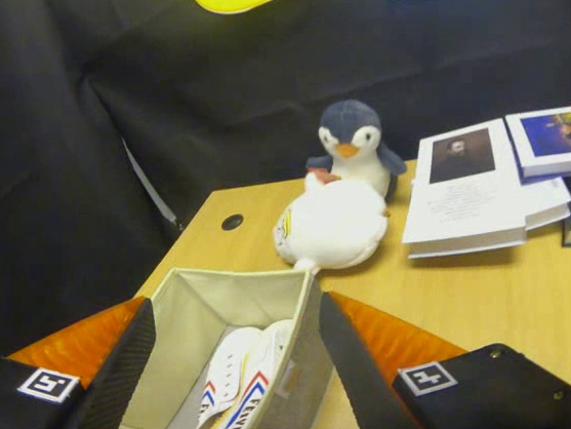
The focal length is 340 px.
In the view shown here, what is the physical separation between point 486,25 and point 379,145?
0.37 meters

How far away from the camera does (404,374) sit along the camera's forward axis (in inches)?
3.26

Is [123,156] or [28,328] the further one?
[123,156]

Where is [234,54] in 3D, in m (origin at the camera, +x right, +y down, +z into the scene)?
(-0.110, -0.420, 0.688)

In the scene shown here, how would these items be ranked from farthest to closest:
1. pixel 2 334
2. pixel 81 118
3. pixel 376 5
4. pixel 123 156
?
pixel 123 156, pixel 81 118, pixel 2 334, pixel 376 5

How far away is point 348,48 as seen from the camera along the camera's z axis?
0.61 meters

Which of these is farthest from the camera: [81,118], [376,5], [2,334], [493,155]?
[81,118]

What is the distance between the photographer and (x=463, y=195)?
0.42m

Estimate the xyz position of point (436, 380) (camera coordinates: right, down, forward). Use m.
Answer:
(0.044, 0.054, 0.076)

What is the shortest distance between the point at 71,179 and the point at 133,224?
0.880ft

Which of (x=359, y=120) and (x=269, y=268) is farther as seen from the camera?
(x=269, y=268)

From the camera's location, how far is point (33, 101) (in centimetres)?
68.5

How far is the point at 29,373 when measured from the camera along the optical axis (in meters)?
0.07

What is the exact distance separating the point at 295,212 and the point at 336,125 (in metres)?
0.17

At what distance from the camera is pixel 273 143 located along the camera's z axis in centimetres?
84.0

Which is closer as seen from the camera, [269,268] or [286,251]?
[286,251]

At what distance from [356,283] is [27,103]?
941mm

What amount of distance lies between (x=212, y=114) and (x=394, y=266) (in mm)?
629

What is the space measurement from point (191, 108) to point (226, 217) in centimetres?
35.2

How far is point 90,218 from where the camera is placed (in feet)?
2.87

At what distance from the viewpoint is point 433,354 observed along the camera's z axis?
0.10 metres

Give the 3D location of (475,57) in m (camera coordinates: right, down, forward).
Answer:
(0.398, -0.333, 0.527)

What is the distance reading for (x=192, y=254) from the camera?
2.369 ft
